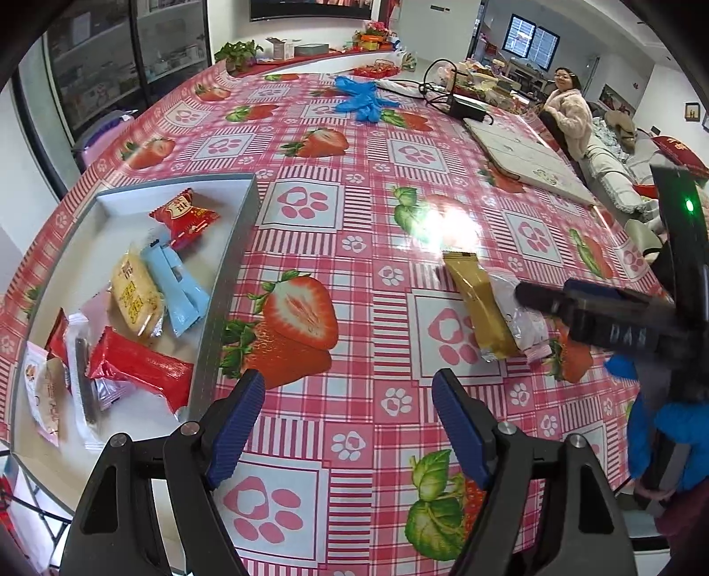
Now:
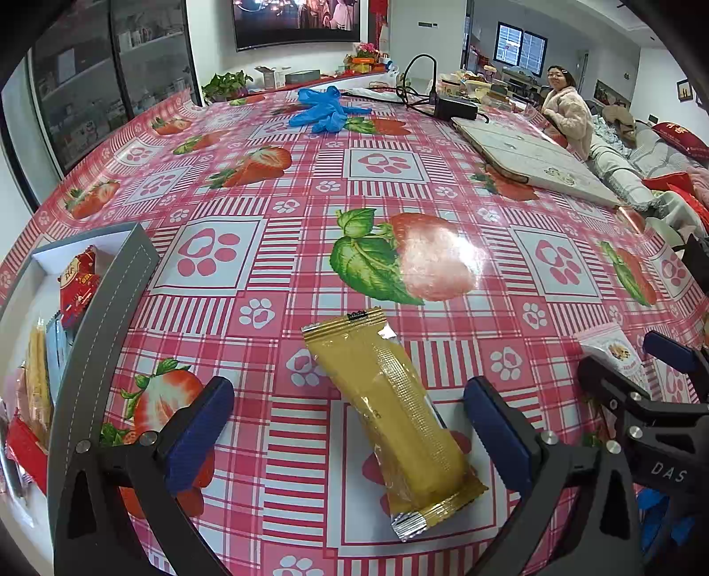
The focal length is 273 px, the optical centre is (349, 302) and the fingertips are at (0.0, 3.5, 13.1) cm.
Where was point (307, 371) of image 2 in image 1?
[391, 277]
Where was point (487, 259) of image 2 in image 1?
[486, 229]
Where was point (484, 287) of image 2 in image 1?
[484, 244]
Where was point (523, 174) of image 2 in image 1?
[516, 173]
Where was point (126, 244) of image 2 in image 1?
[251, 187]
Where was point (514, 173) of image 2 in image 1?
[508, 172]
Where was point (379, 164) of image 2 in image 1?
[413, 154]
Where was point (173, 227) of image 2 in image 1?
[262, 182]
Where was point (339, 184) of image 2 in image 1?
[388, 167]
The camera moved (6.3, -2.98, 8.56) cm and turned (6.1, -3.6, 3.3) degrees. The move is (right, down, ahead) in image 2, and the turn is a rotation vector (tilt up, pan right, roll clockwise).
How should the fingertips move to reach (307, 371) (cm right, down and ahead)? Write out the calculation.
Match in image 1: (391, 277)
Lens distortion: small
With the camera's turn undone = (391, 277) rotated by (-6.1, 3.6, -3.3) degrees = (408, 303)
Parallax in x = 408 - 307 = 101 px
Pixels from centre = 408 - 349 = 59 px
Depth = (focal length * move right - pixels from centre * move ahead) / parallax = (273 * 6.3 - 59 * 8.56) / 101 = (1719.9 - 505.04) / 101 = 1214.86 / 101 = 12.0 cm
Right of the camera = (x - centre x) * depth / focal length = (307 - 349) * 12.0 / 273 = -1.8 cm
Down from the camera = (y - centre y) * depth / focal length = (371 - 302) * 12.0 / 273 = 3.0 cm
Offset = (right, down, depth) - fingertips = (-1.8, 3.0, 12.0) - (0.0, 3.5, 13.1) = (-1.8, -0.5, -1.1) cm
Between the fingers? yes
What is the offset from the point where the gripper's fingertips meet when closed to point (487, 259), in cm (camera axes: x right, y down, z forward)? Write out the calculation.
Match in image 1: (486, 229)
Lens distortion: too large to triangulate
Depth by eye ≈ 15.8 cm
Right of the camera ≈ 8.9 cm
Down from the camera ≈ -2.8 cm
Offset = (right, down, depth) - fingertips = (8.9, -2.8, 15.8) - (0.0, 3.5, 13.1) = (8.9, -6.3, 2.7) cm
Between the fingers? no
